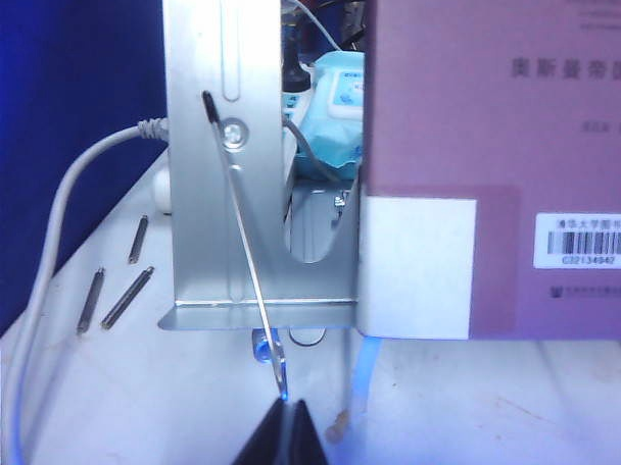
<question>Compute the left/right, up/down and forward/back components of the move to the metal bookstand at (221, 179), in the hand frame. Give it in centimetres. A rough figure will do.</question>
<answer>left 3 centimeters, then up 2 centimeters, then forward 8 centimeters</answer>
